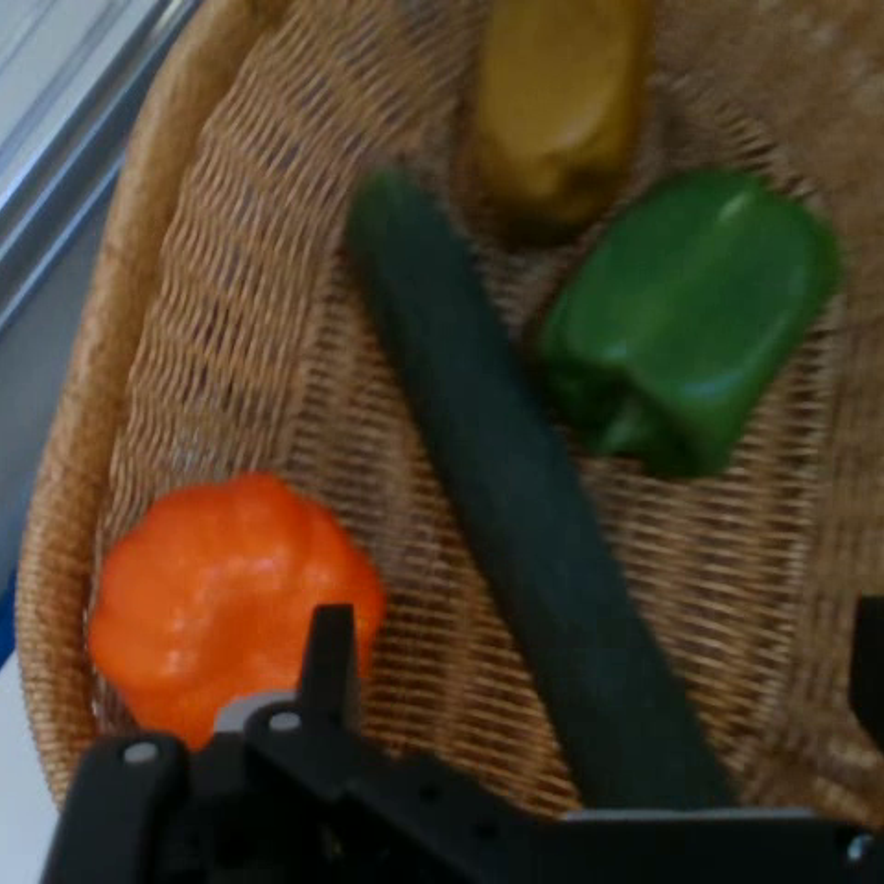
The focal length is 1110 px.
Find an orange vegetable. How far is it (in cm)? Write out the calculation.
Position in the image: (216, 599)
Endpoints: (92, 660), (356, 546)
Size in the image = sqrt((356 - 92)^2 + (660 - 546)^2) = 288 px
Physical size ≈ 7.8 cm
Depth = focal length * physical size / size in the image = 1110 * 7.8 / 288 = 30.1 cm
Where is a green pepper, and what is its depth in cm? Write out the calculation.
Position in the image: (695, 315)
Endpoints: (595, 454), (766, 183)
Size in the image = sqrt((766 - 595)^2 + (454 - 183)^2) = 320 px
Physical size ≈ 8.9 cm
Depth = focal length * physical size / size in the image = 1110 * 8.9 / 320 = 30.9 cm
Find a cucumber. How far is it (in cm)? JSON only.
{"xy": [511, 500], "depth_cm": 30.4}
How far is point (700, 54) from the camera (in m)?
0.377
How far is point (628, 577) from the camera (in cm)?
34.6
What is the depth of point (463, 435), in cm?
31.5
